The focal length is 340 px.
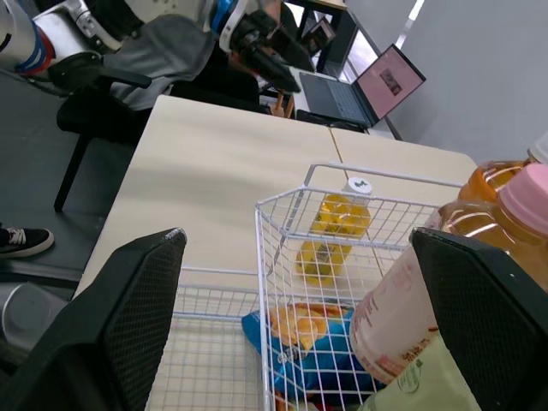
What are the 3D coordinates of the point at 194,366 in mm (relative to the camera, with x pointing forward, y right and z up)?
(329, -80, -156)

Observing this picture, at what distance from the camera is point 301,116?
1065mm

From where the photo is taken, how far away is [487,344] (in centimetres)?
6.9

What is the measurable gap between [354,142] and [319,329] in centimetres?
55.0

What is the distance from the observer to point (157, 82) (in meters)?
1.026

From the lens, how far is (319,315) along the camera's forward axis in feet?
0.985

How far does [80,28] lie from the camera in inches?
14.39

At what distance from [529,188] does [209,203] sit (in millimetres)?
412

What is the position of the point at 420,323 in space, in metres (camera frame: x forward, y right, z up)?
(0.178, 0.078, -0.062)

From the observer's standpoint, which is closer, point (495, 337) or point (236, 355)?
point (495, 337)

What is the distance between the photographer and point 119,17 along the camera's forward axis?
36.3 centimetres

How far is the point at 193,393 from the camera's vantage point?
31.1 cm

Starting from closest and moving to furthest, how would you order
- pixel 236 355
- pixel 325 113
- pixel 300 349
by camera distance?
1. pixel 300 349
2. pixel 236 355
3. pixel 325 113

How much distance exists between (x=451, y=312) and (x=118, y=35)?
431 millimetres

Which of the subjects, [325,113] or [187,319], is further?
[325,113]

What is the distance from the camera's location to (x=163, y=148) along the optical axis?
565 mm

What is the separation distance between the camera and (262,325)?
196 mm

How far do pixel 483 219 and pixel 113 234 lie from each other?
395 mm

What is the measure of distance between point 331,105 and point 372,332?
102.0 cm

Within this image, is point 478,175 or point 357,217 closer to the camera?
point 478,175

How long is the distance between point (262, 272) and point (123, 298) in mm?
166

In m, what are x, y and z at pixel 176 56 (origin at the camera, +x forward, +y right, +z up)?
(1.038, -0.308, 0.471)

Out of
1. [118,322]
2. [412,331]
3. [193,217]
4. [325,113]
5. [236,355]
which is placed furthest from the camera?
[325,113]
